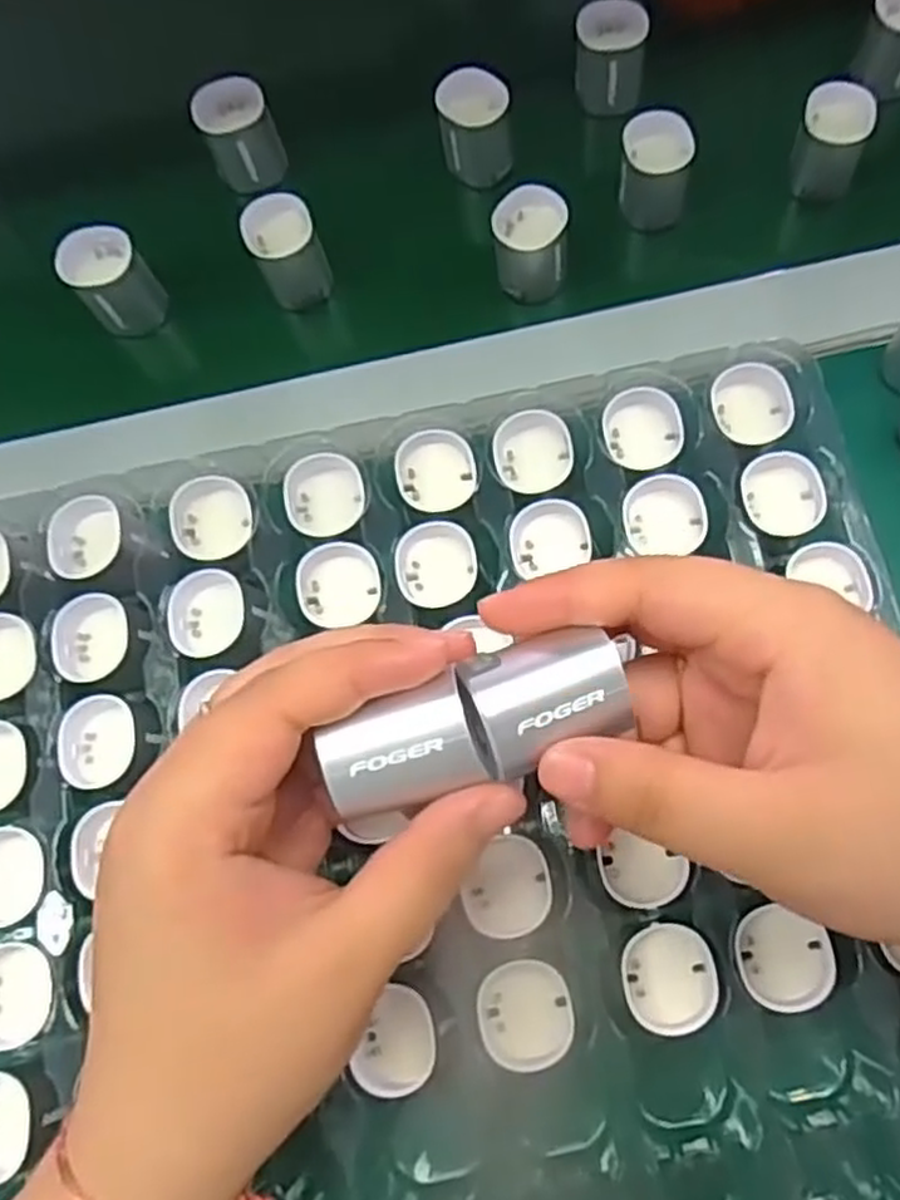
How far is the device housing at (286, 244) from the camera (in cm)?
37.0
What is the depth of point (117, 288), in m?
0.354
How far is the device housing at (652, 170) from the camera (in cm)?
37.4
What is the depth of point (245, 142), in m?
0.370
